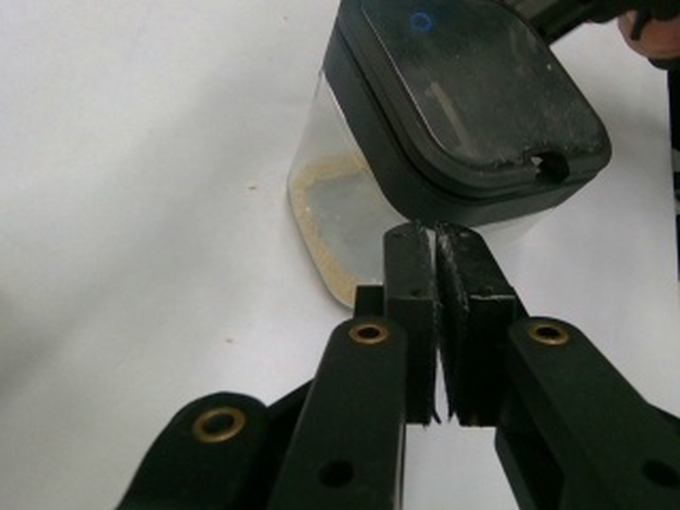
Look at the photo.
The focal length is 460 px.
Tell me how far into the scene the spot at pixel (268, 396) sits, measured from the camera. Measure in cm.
15.8
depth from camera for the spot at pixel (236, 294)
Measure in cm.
17.1
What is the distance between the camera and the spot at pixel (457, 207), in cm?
9.8
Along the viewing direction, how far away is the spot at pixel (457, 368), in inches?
3.2
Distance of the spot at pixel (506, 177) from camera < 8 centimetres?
Nope
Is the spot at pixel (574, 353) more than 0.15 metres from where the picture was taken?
Nope
